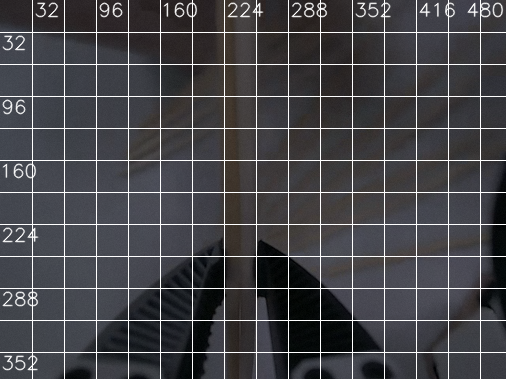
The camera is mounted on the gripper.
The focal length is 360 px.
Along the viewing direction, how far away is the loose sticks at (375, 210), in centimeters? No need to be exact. 22 cm
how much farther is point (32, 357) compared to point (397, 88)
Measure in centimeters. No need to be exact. 17 cm
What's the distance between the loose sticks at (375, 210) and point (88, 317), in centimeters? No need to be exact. 28 cm
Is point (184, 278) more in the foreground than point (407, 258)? yes
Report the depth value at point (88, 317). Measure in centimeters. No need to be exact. 33 cm
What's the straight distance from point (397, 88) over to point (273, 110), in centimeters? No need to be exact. 8 cm
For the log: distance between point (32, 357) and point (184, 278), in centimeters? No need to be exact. 38 cm
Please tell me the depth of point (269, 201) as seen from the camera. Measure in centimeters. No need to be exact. 25 cm
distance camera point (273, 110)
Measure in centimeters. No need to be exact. 23 cm
